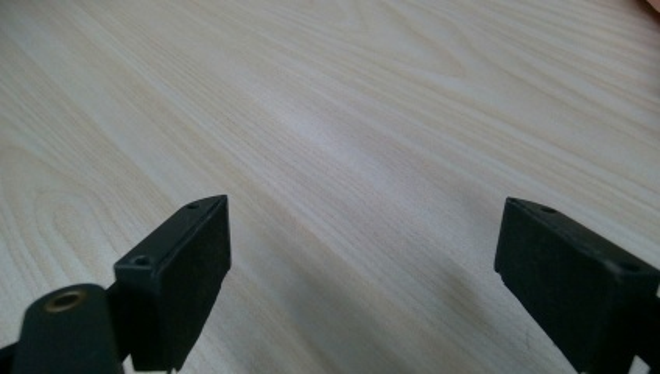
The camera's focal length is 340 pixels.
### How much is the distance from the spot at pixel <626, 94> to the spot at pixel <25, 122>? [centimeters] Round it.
about 28 cm

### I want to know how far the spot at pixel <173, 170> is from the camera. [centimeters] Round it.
about 15 cm

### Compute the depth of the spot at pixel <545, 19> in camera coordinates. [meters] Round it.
about 0.17 m

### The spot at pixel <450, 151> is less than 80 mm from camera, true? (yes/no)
no

